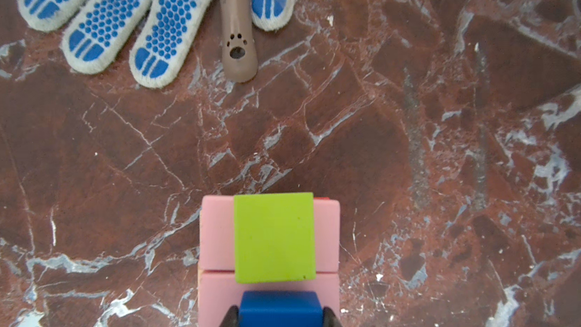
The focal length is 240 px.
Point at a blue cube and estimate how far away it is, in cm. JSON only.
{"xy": [279, 317], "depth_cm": 8.4}
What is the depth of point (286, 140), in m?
0.15
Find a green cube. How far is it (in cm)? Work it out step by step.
Position in the image: (275, 255)
Edges: (234, 239), (313, 236)
Apparent size = sqrt((313 - 234)**2 + (239 - 236)**2) = 79 px
Real size ~ 2.9 cm
Depth = focal length * real size / apparent size = 240 * 2.9 / 79 = 8.8 cm
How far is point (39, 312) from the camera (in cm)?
13.6
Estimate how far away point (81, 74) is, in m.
0.14
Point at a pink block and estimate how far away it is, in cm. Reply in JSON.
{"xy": [216, 217], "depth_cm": 10.2}
